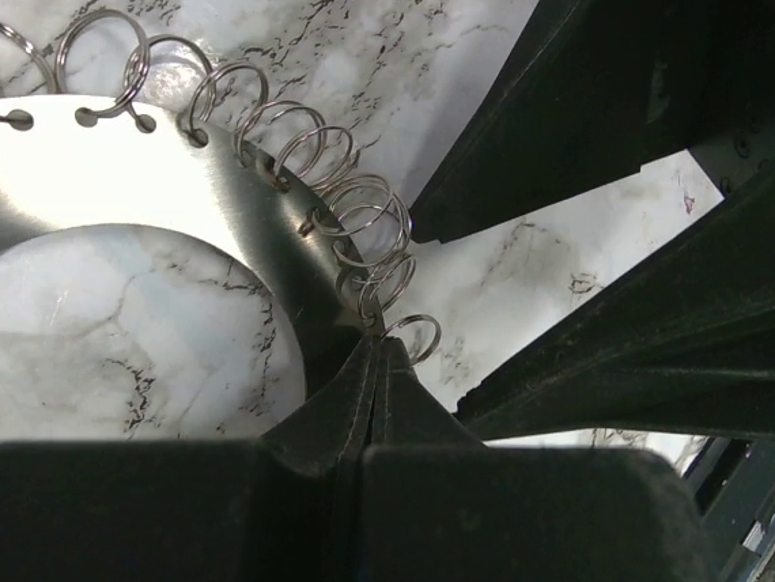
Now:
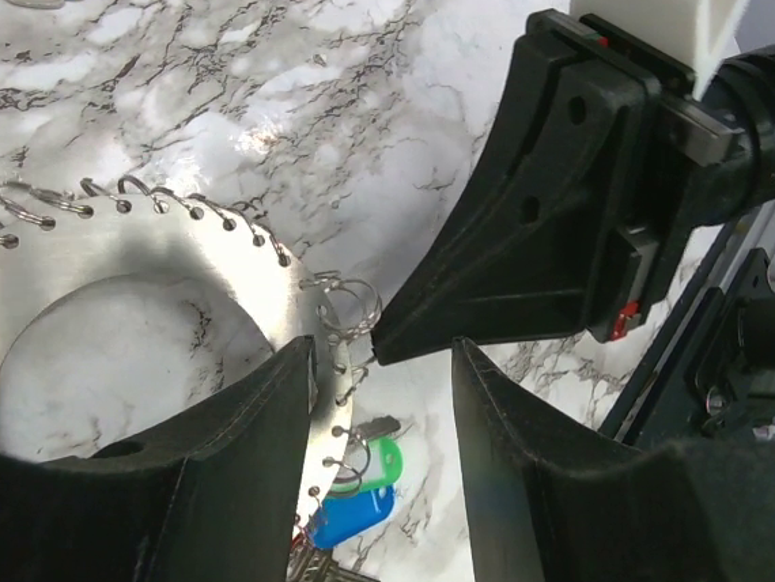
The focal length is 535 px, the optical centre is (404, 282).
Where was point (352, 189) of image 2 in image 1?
[382, 130]
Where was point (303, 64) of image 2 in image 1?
out of view
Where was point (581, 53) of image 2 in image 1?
moved
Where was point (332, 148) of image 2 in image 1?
[345, 61]
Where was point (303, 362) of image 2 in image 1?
on the gripper
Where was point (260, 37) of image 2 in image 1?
out of view
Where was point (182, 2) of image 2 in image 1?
out of view
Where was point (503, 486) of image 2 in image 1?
on the gripper
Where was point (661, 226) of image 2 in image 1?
moved
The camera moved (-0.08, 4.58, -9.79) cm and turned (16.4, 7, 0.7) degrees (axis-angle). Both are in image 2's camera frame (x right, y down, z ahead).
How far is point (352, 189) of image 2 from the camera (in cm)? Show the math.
Match in image 1: (382, 130)
Lens distortion: small
Corrected for the turn = (382, 130) rotated by (-16.4, -7, -0.7) degrees = (317, 287)
Disparity in y = 287 - 189 = 98 px
Pixels from centre = 287 - 282 = 5 px
Depth = (focal length * move down - pixels from centre * move ahead) / disparity = (535 * 4.58 - 5 * (-9.79)) / 98 = (2450.3 - (-48.95)) / 98 = 2499.25 / 98 = 25.5 cm
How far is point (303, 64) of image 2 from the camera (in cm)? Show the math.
Match in image 1: out of view, so can't triangulate
Depth ≈ 24.7 cm
